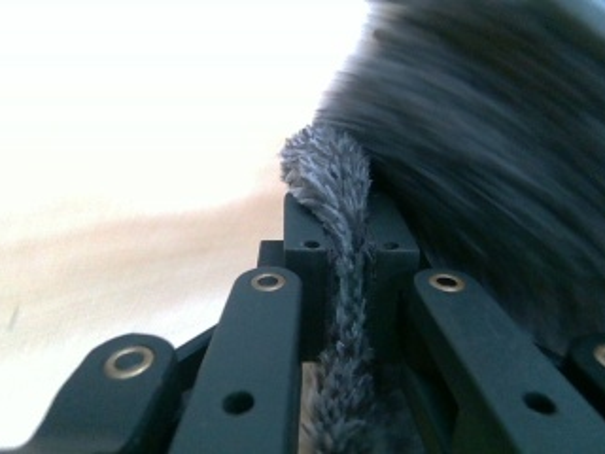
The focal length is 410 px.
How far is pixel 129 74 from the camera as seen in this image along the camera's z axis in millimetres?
295

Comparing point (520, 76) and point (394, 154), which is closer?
point (520, 76)

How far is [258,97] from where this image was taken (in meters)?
0.31

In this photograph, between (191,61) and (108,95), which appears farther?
(191,61)

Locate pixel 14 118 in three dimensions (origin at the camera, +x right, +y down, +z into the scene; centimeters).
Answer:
(-17.1, -6.4, 24.4)

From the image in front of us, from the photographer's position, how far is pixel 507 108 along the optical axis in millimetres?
85

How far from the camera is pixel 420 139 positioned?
3.94 inches

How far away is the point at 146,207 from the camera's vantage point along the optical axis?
0.734 ft

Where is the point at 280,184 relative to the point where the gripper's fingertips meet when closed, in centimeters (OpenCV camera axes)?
(-2.0, -2.2, 14.9)

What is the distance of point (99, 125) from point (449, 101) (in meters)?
0.23

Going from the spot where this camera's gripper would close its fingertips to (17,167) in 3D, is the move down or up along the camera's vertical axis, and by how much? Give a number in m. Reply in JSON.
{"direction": "up", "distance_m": 0.028}

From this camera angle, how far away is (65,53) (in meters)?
0.29

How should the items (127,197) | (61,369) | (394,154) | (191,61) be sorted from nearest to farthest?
(394,154)
(61,369)
(127,197)
(191,61)

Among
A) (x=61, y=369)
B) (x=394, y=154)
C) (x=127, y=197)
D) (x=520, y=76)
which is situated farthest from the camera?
(x=127, y=197)

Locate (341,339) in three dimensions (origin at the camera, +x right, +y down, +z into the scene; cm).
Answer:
(0.8, 2.4, 8.6)

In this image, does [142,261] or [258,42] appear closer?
[142,261]

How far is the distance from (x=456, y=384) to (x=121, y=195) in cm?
21.0

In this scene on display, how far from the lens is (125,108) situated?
27.1 centimetres

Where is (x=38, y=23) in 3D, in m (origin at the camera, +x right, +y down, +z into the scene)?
(-0.199, -0.153, 0.310)

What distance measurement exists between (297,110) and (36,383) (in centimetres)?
23.7

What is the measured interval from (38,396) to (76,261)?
61mm

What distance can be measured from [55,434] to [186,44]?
0.34 meters

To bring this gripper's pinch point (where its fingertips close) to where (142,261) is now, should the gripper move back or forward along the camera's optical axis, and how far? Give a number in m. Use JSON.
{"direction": "forward", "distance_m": 0.094}

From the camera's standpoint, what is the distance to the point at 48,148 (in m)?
0.23

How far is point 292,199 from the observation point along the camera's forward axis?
10.5cm

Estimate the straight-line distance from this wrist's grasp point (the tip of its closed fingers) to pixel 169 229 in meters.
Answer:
0.13

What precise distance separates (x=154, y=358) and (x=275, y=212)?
0.18m
